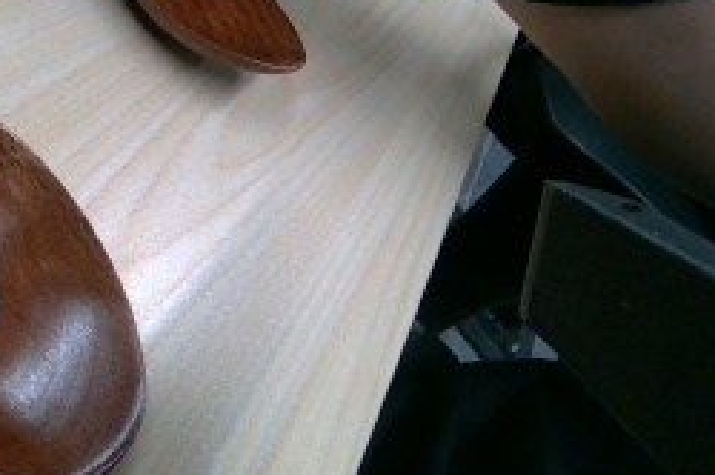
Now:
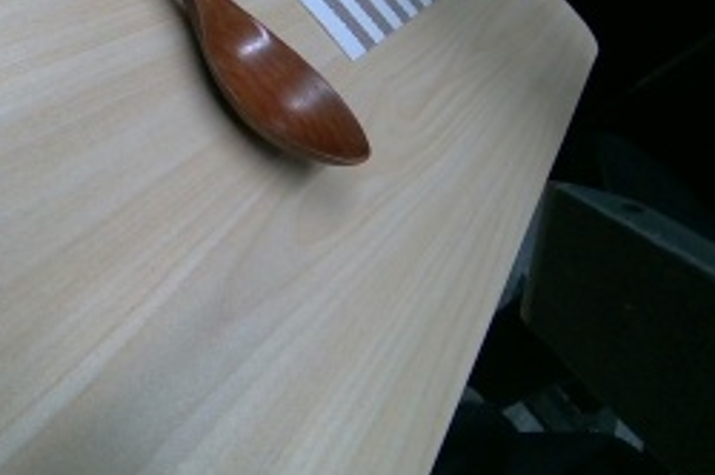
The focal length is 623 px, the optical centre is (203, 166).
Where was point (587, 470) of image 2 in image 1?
[528, 395]
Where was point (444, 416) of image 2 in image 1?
[390, 358]
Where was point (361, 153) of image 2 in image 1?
[296, 60]
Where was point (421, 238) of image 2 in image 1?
[364, 160]
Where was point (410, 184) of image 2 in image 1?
[352, 100]
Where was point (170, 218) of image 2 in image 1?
[57, 140]
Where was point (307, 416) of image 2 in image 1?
[232, 372]
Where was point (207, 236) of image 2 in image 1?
[106, 160]
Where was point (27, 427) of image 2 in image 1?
out of view
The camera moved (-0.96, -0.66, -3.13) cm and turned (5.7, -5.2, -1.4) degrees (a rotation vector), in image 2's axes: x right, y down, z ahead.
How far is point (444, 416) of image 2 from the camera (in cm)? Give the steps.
Same point in image 1: (390, 358)
Lens distortion: small
Corrected for the turn = (390, 358) rotated by (-5.7, 5.2, 1.4) degrees = (456, 442)
Shift in y = 442 − 416 = 26 px
Pixels from centre = 442 − 166 = 276 px
Depth = (focal length × move down − pixels from centre × move ahead) / shift = (623 × (-0.66) − 276 × (-3.13)) / 26 = (-411.18 − (-863.88)) / 26 = 452.7 / 26 = 17.4 cm
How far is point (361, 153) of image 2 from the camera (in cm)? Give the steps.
Same point in image 1: (296, 60)
Lens distortion: small
Corrected for the turn = (296, 60) rotated by (-5.7, 5.2, 1.4) degrees = (355, 125)
Shift in y = 125 − 153 = -28 px
Pixels from centre = 125 − 166 = -41 px
Depth = (focal length × move down − pixels from centre × move ahead) / shift = (623 × (-0.66) − (-41) × (-3.13)) / (-28) = (-411.18 − 128.33) / (-28) = -539.51 / (-28) = 19.3 cm
